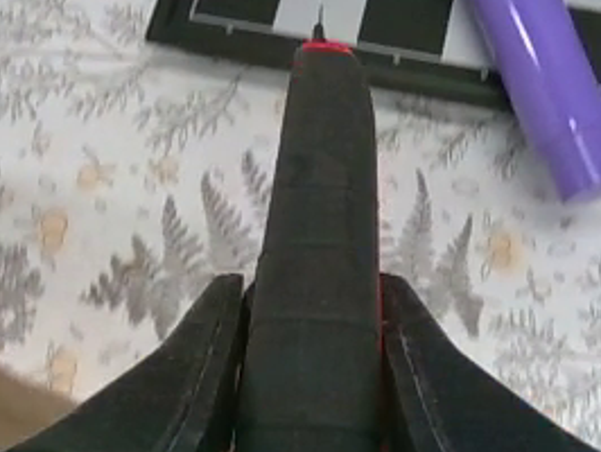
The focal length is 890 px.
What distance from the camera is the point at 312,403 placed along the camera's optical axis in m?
0.103

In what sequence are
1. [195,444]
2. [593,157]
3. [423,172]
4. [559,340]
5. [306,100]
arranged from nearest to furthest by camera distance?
[195,444], [306,100], [593,157], [559,340], [423,172]

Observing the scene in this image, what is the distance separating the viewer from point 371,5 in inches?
14.42

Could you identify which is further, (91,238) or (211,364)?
(91,238)

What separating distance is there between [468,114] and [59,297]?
0.602ft

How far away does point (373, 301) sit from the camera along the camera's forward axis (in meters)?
0.119

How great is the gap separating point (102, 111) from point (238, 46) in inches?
2.63

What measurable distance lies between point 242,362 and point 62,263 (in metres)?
0.263

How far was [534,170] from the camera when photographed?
0.361 meters

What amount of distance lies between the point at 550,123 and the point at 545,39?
31mm

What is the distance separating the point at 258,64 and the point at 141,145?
61 mm

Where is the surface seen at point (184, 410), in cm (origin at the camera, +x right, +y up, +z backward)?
(-1.2, -1.9, -9.1)

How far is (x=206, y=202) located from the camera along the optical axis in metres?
0.367

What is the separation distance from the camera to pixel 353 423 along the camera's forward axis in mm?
102

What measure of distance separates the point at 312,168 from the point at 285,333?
0.118ft

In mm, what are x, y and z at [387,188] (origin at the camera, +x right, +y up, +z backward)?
(36, 15, -363)

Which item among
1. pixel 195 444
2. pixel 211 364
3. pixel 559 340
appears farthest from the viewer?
pixel 559 340

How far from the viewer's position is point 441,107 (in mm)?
372

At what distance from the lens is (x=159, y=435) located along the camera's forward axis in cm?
8.4

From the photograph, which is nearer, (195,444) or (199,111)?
(195,444)

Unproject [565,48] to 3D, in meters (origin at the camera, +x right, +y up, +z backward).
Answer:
(0.097, 0.065, -0.319)

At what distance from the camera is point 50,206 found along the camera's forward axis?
37.2 centimetres

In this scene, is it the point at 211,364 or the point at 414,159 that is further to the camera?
the point at 414,159
